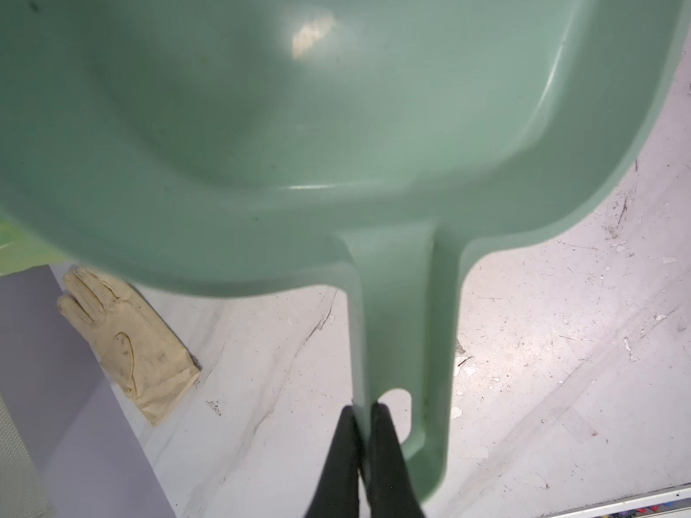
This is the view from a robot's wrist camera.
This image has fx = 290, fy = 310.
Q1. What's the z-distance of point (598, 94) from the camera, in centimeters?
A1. Approximately 7.7 cm.

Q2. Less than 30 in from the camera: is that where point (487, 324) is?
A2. yes

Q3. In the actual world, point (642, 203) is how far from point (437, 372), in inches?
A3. About 11.0 in apart.

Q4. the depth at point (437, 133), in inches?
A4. The camera is 3.7 in from point (437, 133).

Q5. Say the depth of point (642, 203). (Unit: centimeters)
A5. 23.0 cm.

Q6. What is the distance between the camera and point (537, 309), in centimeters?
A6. 26.9 cm, roughly.

